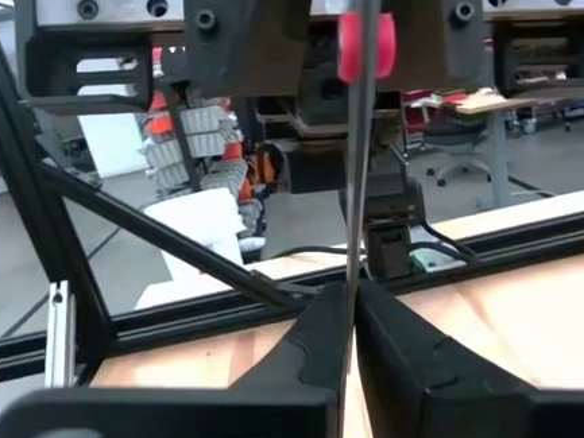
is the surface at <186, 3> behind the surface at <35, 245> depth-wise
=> No
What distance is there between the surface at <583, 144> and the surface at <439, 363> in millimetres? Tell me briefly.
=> Just about 4137 millimetres.
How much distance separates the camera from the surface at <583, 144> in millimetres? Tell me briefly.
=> Looks like 3430 millimetres.
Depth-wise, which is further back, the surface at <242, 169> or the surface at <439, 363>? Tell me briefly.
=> The surface at <242, 169> is the more distant one.
